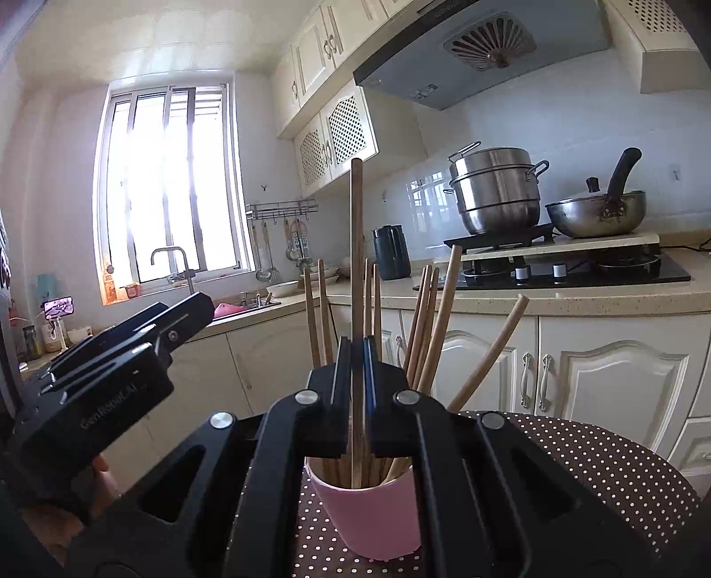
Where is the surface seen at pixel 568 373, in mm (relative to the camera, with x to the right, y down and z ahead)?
(422, 199, 401)

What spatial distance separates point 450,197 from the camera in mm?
1207

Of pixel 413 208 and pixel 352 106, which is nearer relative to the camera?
pixel 352 106

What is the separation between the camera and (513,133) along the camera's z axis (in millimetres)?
863

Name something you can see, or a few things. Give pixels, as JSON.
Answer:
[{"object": "dotted cloth", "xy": [578, 463]}]

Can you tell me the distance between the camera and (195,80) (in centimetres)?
127.1

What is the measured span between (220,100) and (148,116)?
0.526 meters

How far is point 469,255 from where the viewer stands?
702 mm

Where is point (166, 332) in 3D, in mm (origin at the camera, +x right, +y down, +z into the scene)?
(-86, 26, 100)

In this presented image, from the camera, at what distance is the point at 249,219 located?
1.471m

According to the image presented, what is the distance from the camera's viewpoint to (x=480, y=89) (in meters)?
0.891

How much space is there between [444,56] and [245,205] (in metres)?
1.271

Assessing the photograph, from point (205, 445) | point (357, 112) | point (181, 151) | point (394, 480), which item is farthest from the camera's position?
point (181, 151)

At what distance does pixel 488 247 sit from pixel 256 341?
0.828m

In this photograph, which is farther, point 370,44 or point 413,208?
point 413,208

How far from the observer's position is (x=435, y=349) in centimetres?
18.8

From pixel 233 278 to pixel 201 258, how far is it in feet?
0.792

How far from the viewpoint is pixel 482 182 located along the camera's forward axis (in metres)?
0.688
